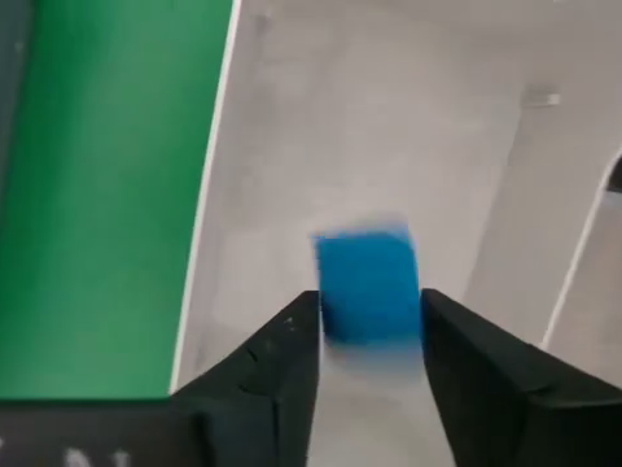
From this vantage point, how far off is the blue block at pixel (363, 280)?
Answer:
Seen from the camera, the blue block at pixel (363, 280) lies at a depth of 9.5 centimetres.
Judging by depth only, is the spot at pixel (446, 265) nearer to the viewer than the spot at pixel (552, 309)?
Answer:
Nope
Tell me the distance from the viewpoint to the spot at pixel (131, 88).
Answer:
Along the camera's viewing axis, the spot at pixel (131, 88) is 16.5 centimetres out.
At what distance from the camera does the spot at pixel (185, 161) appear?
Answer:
The spot at pixel (185, 161) lies at roughly 17.6 centimetres from the camera.
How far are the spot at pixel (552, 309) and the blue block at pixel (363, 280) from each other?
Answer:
The vector from the spot at pixel (552, 309) to the blue block at pixel (363, 280) has a length of 9.8 centimetres.
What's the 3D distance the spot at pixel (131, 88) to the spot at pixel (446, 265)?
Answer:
The estimated distance from the spot at pixel (446, 265) to the spot at pixel (131, 88) is 15.9 centimetres.
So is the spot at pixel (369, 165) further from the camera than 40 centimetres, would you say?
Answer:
Nope
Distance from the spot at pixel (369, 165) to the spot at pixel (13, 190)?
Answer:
The vector from the spot at pixel (13, 190) to the spot at pixel (369, 165) has a length of 14.4 centimetres.
